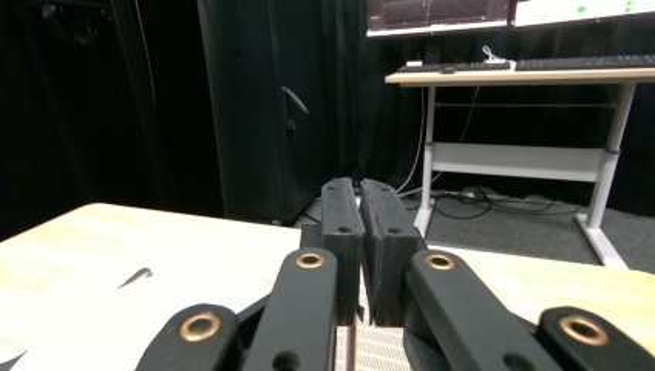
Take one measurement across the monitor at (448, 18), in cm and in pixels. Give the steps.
True size ~ 59.1 cm
Edge pixels: (366, 18), (507, 18)
Size in pixels = 507 - 366 = 141 px
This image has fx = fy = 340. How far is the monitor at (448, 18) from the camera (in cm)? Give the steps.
Distance = focal length * true size / size in pixels = 340 * 59.1 / 141 = 142.5 cm
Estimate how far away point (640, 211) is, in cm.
161.8
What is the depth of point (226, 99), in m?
1.413
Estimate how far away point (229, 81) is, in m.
1.416
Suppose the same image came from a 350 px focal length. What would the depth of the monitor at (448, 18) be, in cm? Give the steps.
Distance = focal length * true size / size in pixels = 350 * 59.1 / 141 = 146.7 cm
